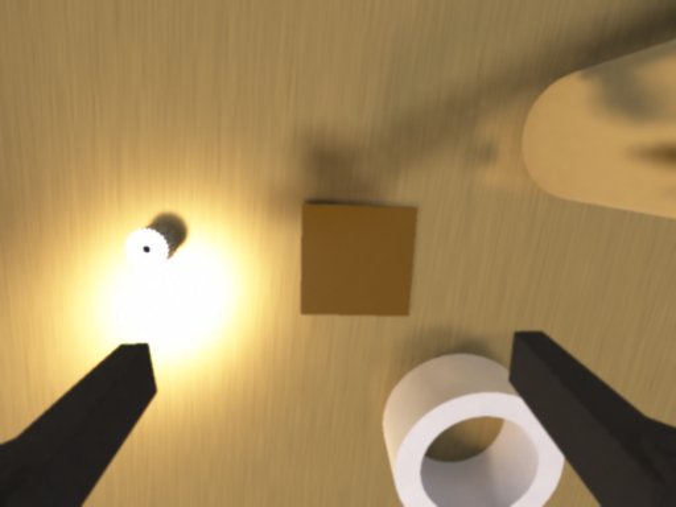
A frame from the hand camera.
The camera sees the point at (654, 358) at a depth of 12 inches.
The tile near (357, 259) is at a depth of 10 inches.
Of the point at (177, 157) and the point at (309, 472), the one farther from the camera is the point at (309, 472).
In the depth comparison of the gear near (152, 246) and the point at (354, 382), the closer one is the gear near (152, 246).
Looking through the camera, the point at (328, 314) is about 10 inches away.
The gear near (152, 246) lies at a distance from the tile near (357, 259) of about 5 inches.
